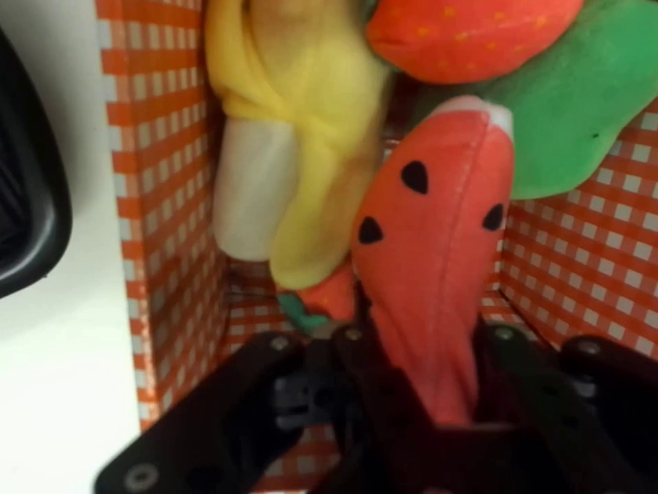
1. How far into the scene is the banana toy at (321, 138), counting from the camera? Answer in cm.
14.6 cm
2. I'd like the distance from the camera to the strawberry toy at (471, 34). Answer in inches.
4.9 in
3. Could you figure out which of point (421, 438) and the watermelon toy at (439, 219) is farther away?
the watermelon toy at (439, 219)
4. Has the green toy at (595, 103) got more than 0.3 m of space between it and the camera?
nope
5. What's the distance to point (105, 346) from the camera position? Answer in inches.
9.1 in
